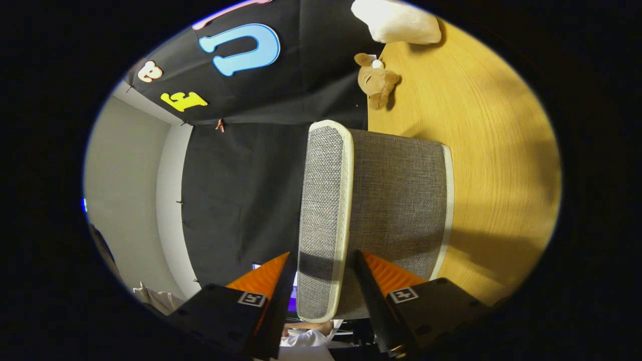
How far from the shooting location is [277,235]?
0.98 metres

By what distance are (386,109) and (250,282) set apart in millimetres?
481

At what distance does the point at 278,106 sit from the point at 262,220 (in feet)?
2.74

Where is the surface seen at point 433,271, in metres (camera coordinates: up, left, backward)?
(-0.118, -0.132, -0.142)

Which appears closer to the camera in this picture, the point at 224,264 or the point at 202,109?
the point at 202,109

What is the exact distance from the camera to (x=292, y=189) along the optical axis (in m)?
0.98

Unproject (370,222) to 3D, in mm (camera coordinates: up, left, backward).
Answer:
(-37, -41, -143)

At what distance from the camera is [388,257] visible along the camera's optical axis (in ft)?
0.46

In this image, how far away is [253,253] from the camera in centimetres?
99.6

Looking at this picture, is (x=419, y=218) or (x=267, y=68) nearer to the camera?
(x=419, y=218)

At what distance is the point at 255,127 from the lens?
40.43 inches

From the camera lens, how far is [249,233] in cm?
100.3

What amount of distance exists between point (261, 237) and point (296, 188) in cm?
45.2

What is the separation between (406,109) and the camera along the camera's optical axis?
0.27m

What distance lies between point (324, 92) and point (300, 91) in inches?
4.81

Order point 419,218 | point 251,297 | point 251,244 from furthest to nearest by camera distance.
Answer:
1. point 251,244
2. point 419,218
3. point 251,297

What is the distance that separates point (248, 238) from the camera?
3.291 ft

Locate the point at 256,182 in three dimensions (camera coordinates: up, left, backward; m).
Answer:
(0.037, 0.452, -1.008)

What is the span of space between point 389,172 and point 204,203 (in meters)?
1.38

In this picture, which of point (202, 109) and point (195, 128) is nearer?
point (202, 109)

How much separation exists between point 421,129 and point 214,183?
1298mm

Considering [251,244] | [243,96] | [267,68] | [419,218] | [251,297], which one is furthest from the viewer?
[251,244]

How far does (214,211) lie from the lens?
40.99 inches
